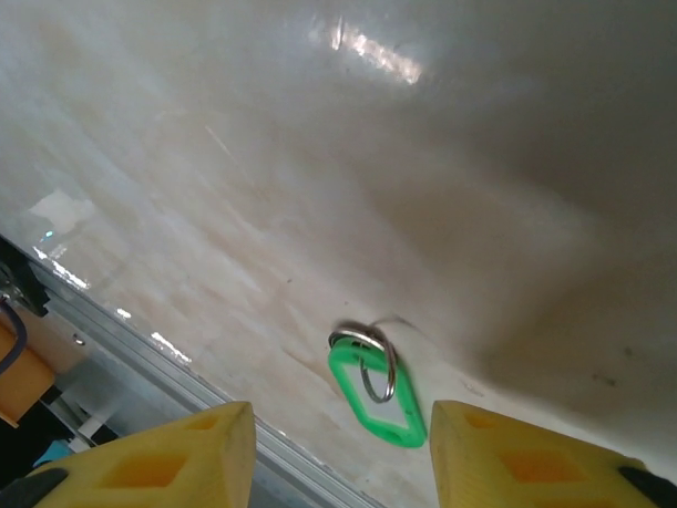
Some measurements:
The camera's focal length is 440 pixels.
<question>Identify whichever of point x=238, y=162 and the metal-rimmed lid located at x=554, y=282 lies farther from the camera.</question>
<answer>Can't see any metal-rimmed lid.</answer>
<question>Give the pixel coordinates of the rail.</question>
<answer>x=173, y=373</answer>
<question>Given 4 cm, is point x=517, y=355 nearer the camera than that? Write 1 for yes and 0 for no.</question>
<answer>0</answer>
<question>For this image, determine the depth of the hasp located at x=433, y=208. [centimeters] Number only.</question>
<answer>No hasp in view.</answer>
